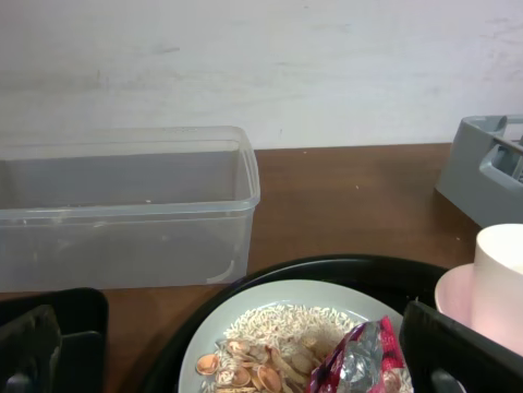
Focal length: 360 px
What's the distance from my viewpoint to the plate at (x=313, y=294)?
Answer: 12.2 inches.
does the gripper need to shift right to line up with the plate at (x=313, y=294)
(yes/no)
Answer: Yes.
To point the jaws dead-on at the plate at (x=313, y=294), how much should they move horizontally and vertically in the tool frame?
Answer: Right by 2.8 inches / down by 5.5 inches.
